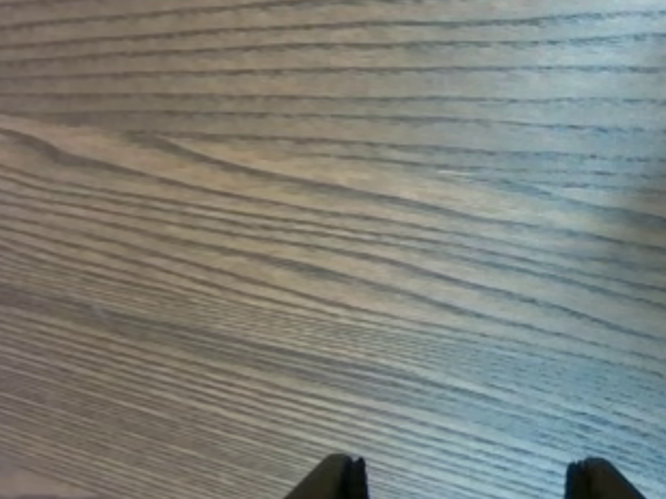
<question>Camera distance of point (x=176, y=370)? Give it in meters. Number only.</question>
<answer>0.297</answer>
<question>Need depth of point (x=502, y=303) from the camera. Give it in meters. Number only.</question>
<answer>0.224</answer>
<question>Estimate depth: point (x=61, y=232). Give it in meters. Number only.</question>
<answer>0.307</answer>
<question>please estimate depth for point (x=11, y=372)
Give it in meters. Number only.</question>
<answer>0.343</answer>
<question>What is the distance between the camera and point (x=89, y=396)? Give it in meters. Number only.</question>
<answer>0.324</answer>
